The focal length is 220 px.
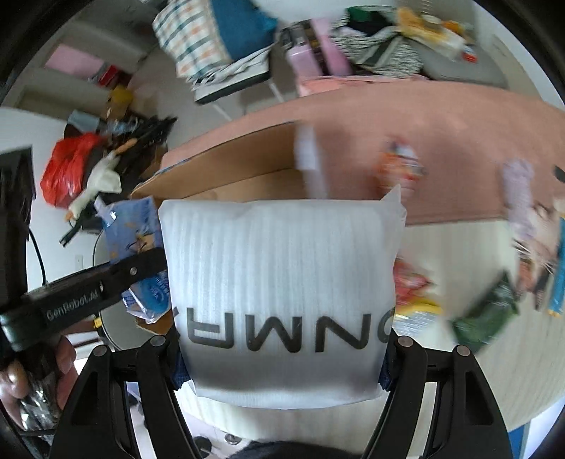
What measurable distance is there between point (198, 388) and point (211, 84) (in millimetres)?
1048

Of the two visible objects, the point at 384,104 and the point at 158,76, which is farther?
the point at 158,76

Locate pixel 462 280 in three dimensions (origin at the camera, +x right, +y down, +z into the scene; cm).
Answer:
(21.6, 5.0, 18.7)

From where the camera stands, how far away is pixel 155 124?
1380 millimetres

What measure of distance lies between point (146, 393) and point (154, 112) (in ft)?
8.332

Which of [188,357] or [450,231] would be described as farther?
[450,231]

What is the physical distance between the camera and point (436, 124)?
0.667 ft

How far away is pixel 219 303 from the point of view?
70 millimetres

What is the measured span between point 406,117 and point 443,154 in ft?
0.229

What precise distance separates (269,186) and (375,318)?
238mm

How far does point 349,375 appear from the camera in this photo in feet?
0.228

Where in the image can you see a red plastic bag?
[67,169]

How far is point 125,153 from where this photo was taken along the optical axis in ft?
4.180

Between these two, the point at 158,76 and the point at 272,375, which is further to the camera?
the point at 158,76

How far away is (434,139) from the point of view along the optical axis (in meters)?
0.206

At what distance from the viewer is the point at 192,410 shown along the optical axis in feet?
1.133

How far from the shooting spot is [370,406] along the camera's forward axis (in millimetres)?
216

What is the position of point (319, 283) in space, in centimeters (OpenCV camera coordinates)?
(1.3, 1.5, 7.0)
